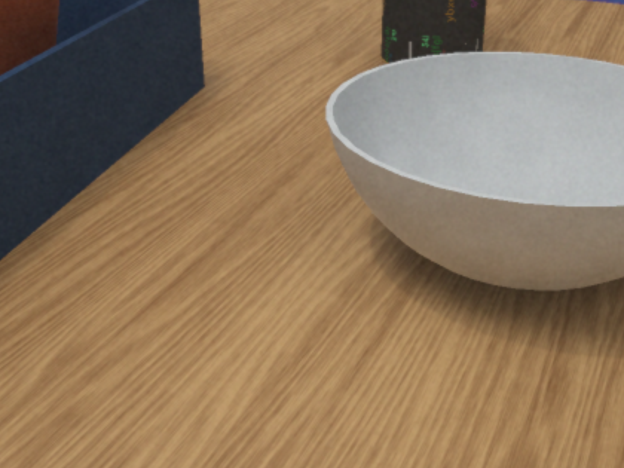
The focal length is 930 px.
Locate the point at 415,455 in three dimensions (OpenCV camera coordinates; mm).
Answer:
(34, 73, 304)

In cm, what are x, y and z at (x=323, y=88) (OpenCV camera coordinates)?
(0.8, -9.8, 62.8)

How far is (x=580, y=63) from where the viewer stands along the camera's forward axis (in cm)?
47.1

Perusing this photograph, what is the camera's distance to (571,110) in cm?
47.6

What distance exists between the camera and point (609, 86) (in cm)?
46.5

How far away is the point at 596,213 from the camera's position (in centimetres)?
32.1

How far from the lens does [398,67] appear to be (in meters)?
0.46

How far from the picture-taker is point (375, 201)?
372mm

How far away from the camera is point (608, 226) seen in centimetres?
32.6

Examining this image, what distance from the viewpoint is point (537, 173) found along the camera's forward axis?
47.3 cm

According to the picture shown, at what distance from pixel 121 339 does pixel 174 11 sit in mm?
267

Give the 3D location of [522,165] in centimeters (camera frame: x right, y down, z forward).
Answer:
(11.0, -3.6, 47.6)

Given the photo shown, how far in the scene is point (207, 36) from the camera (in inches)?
28.98
